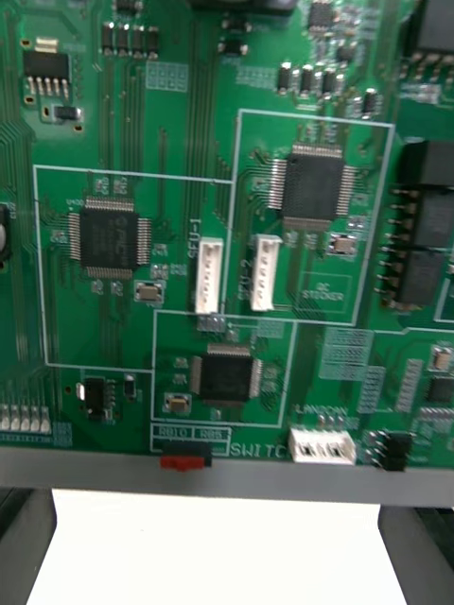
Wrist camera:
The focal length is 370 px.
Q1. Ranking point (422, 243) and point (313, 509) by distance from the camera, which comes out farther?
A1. point (313, 509)

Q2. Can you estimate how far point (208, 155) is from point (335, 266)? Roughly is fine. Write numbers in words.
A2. one inch

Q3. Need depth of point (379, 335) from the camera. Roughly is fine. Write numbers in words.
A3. three inches

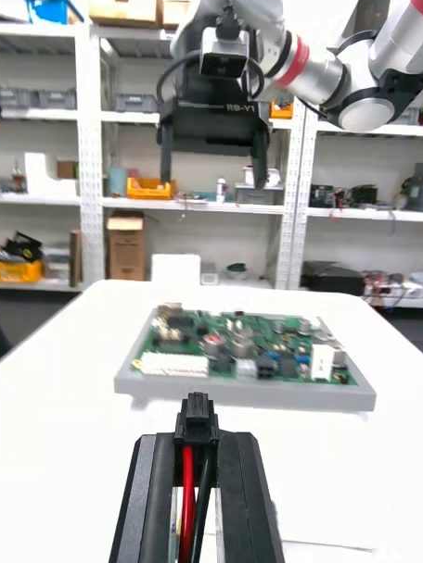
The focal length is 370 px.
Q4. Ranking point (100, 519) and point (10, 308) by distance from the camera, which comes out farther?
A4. point (10, 308)

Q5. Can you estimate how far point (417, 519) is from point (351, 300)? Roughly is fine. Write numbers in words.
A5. twenty-seven inches

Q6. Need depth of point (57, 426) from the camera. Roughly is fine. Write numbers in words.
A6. eighteen inches

